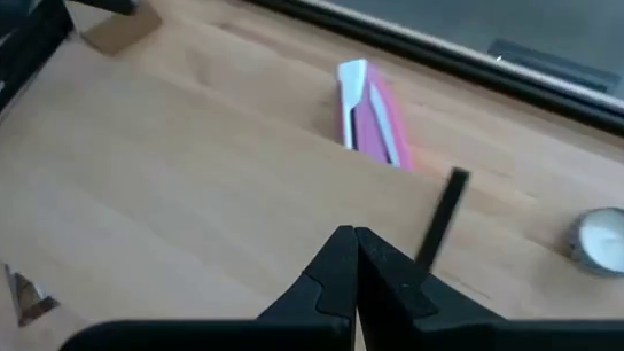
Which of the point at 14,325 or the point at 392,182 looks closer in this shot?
the point at 392,182

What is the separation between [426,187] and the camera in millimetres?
253

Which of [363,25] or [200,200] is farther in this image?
[363,25]

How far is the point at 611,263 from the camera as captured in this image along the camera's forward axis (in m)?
0.313

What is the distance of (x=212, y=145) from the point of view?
0.983 ft

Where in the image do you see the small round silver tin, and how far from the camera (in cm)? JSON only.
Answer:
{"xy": [610, 241], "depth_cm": 32.1}

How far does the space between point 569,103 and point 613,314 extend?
21.0cm

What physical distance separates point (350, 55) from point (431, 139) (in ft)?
0.512

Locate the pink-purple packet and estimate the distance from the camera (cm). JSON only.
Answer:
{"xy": [368, 115], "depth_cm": 40.9}

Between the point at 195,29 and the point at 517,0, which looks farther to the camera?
the point at 517,0

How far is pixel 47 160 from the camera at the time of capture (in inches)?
12.98

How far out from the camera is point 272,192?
27.5cm

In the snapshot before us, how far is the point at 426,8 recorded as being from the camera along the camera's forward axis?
142.7 centimetres

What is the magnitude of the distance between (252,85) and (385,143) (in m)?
0.205

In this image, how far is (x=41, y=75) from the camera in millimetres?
367

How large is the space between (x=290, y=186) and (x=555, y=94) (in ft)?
1.039

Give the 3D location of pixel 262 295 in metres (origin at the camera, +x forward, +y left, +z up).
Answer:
(0.250, 0.034, -0.081)

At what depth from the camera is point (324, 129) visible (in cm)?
45.1

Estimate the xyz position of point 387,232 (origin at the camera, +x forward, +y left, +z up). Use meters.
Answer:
(0.248, -0.051, -0.038)
